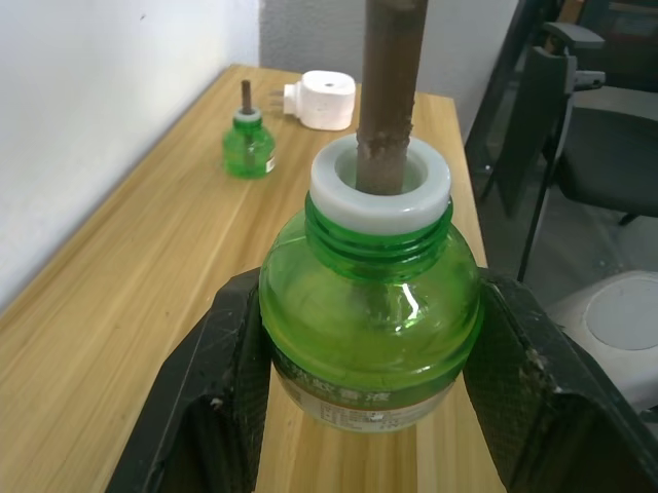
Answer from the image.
Any idea how wide the white heater at (x=323, y=100) is? In inches, please. Tell me briefly.
My estimate is 2.9 in.
Teleop here, how wide is the small green bottle at (x=369, y=307) so I can set the jaws? In inches, please. Tell me briefly.
1.6 in
Of the two, the white heater at (x=323, y=100) and the small green bottle at (x=369, y=307), which is closest to the camera? Tell me briefly.
Going with the small green bottle.
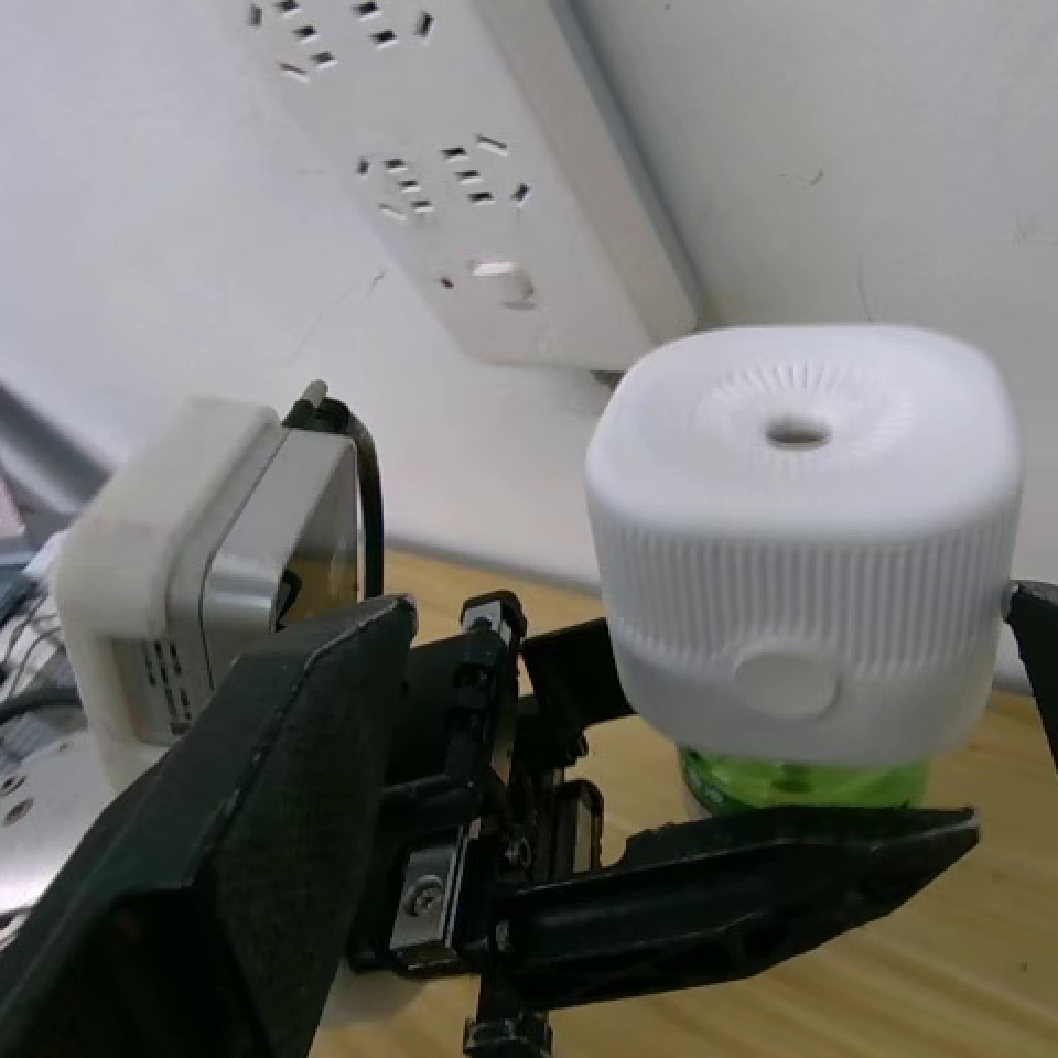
Any idea how wide the heater at (x=807, y=530) is? In inches, please. Tell me briefly.
My estimate is 1.8 in.
